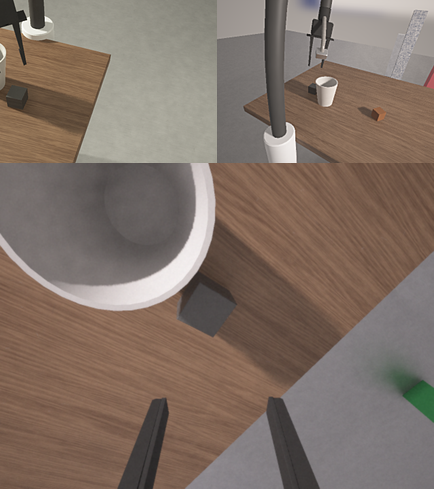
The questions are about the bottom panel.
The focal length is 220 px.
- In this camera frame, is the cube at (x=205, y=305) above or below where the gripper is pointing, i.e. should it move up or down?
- Up, in the image.
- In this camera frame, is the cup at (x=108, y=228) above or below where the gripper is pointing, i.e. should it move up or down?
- Up, in the image.
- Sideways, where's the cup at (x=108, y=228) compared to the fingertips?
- From here, 0.081 m to the left.
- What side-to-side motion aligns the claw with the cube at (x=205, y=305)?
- 0.009 m to the left or so.
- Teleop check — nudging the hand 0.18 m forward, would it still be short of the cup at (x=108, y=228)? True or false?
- False
